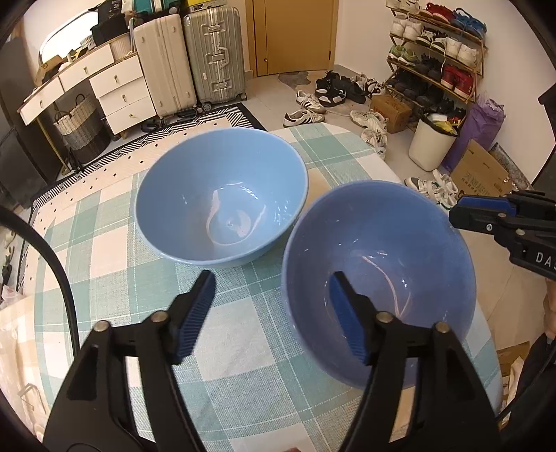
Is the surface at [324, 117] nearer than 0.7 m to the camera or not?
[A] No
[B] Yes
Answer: A
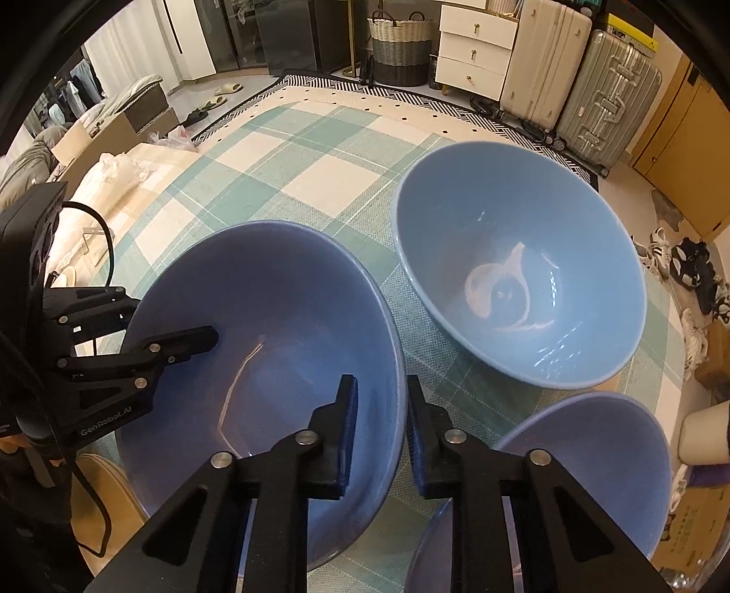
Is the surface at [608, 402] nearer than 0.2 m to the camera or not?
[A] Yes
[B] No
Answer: A
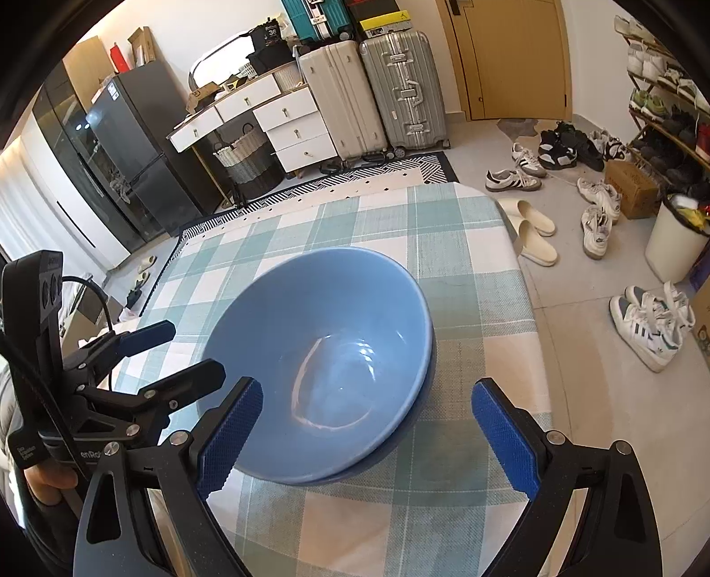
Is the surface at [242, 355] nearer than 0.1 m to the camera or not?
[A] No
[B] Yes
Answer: A
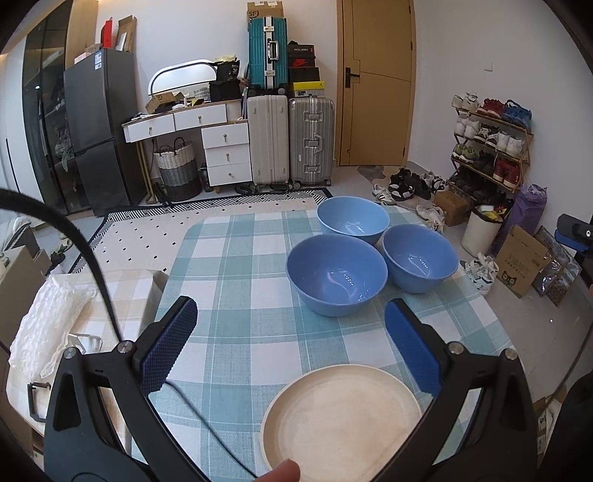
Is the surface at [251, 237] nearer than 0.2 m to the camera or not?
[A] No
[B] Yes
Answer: A
